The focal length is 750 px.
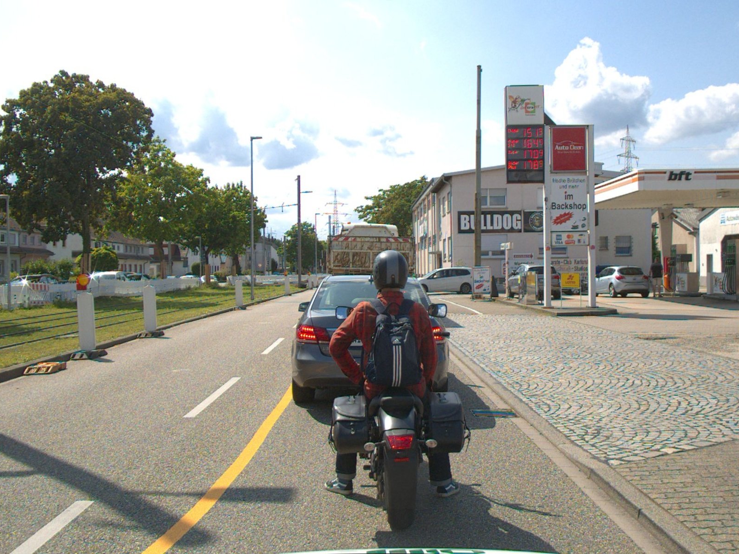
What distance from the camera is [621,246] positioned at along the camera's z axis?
196 ft

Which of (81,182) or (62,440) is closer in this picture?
(62,440)

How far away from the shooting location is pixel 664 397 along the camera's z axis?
8527 mm

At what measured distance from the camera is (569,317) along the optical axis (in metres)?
21.9

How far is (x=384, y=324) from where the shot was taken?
4664 millimetres

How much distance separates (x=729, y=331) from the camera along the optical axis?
53.3ft

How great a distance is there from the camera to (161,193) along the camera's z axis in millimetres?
54347

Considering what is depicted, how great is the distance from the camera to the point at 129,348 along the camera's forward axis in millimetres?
15983

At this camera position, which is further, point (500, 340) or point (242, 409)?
point (500, 340)

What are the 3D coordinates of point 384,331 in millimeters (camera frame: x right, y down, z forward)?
(89, 322, 4604)

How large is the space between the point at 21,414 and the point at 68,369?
4.18 metres

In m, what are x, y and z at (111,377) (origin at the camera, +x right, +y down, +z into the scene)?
(-3.92, 1.45, 11.42)

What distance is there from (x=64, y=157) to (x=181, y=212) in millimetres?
20416

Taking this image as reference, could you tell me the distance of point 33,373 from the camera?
39.9ft

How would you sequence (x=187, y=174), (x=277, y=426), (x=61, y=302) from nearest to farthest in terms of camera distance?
(x=277, y=426) → (x=61, y=302) → (x=187, y=174)

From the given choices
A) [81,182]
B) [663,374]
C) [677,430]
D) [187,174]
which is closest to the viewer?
[677,430]

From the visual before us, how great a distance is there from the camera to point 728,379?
9.56 metres

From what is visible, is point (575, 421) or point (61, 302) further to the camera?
point (61, 302)

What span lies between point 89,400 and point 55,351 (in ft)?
19.8

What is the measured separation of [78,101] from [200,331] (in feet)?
78.2

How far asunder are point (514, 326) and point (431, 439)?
14611 mm

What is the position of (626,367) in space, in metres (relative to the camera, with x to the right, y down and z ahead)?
(3.76, 1.27, 10.82)

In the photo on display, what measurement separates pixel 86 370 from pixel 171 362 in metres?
1.39
